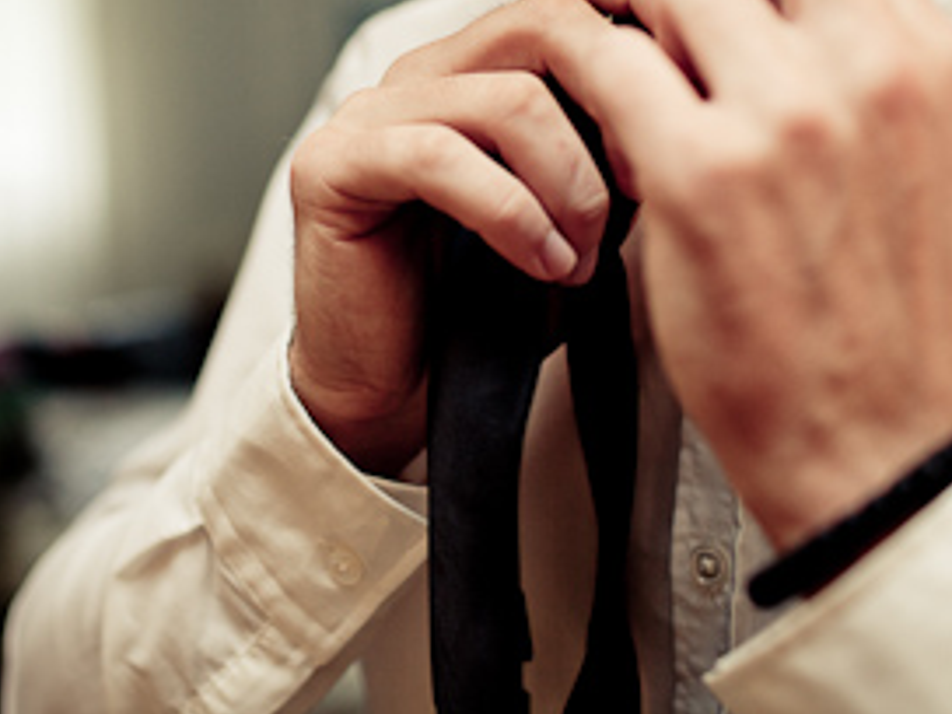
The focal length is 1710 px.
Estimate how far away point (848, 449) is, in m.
0.54
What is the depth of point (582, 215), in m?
0.58
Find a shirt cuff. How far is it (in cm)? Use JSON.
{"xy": [302, 519], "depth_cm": 61.6}
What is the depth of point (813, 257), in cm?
54.3
